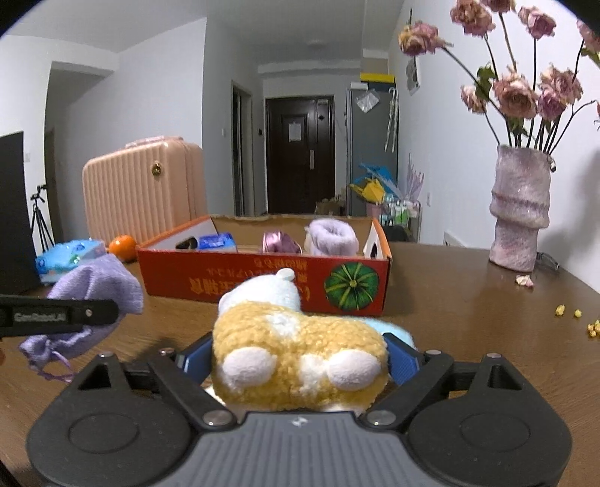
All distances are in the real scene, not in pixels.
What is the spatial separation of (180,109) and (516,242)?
308.2cm

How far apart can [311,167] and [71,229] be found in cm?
412.6

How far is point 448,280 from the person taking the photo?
40.8 centimetres

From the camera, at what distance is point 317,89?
4.007 m

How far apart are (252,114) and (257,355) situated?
448.4 centimetres

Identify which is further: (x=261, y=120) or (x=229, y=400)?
(x=261, y=120)

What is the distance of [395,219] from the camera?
6.195ft

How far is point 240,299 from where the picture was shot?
16.7 centimetres

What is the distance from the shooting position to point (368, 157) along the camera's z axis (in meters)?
2.803

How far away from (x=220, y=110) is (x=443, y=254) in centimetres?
319.6

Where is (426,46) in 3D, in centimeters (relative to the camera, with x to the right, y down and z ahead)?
(18.7, -33.3, 28.0)

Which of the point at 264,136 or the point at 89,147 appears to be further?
the point at 264,136

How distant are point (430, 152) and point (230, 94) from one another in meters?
2.698

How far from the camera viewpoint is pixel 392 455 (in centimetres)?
4.3

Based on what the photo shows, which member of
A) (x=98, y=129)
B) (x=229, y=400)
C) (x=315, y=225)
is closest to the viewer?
(x=229, y=400)

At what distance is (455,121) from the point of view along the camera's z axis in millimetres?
1136

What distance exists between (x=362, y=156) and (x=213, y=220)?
2664mm

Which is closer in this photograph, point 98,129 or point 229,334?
point 229,334

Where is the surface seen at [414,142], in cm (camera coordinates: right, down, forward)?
(94.6, -106.9, 200.8)

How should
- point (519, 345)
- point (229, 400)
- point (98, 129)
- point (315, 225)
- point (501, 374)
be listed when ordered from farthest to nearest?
point (98, 129) → point (315, 225) → point (519, 345) → point (229, 400) → point (501, 374)

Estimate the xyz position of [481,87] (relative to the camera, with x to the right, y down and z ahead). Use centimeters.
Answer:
(30.7, -31.3, 32.3)

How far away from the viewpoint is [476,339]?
0.841ft

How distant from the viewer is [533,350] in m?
0.220
